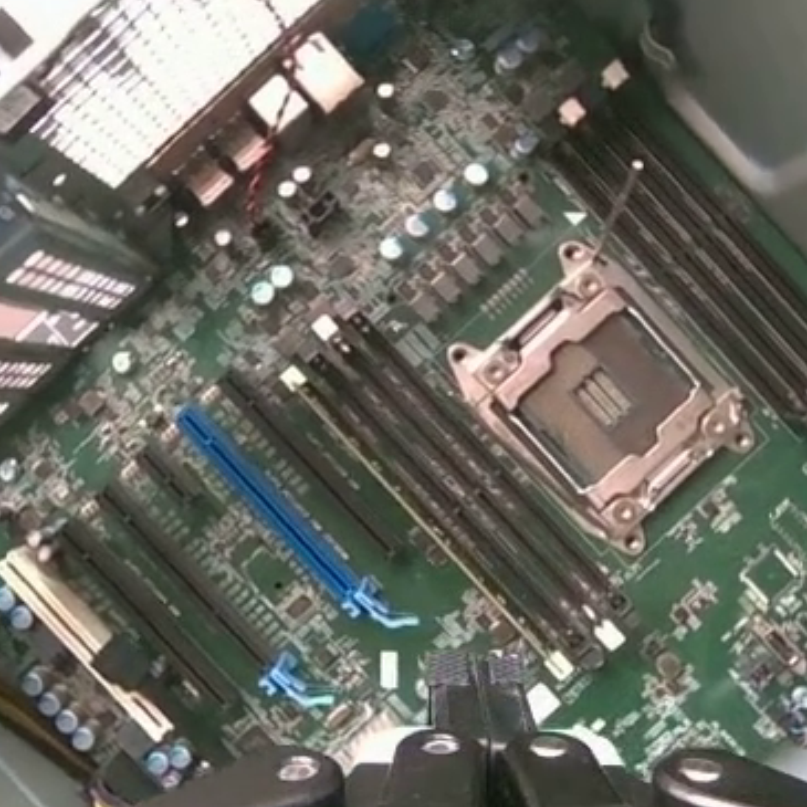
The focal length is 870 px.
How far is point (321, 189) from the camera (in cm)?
32.1
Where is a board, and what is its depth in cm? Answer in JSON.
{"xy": [763, 545], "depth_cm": 32.5}
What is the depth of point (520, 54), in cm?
31.6
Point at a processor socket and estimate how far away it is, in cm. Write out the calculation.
Pixel: (595, 385)
Edges: (527, 315), (681, 483)
Span in pixels = sqrt((681 - 527)^2 + (483 - 315)^2) = 228 px
True span ≈ 8.3 cm
Distance from the camera = focal length * true span / span in pixels = 870 * 8.3 / 228 = 31.7 cm
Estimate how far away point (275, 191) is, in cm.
32.1
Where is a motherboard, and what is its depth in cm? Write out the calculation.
Pixel: (483, 379)
Edges: (196, 751), (747, 201)
Span in pixels = sqrt((747 - 196)^2 + (751 - 201)^2) = 779 px
True span ≈ 28.4 cm
Distance from the camera = focal length * true span / span in pixels = 870 * 28.4 / 779 = 31.7 cm
